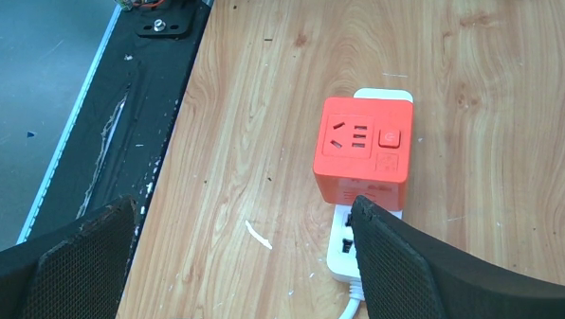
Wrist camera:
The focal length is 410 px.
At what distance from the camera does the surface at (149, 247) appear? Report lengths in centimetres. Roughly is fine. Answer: Estimated at 36 cm.
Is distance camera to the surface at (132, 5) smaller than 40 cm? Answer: No
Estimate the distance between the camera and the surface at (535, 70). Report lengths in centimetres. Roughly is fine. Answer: Somewhere near 36 cm.
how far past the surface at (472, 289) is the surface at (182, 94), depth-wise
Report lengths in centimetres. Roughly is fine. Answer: 36 cm.
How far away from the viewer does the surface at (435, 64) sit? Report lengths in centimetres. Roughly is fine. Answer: Estimated at 39 cm.
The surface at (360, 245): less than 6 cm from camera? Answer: No
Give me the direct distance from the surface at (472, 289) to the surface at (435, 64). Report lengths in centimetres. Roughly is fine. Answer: Close to 35 cm.
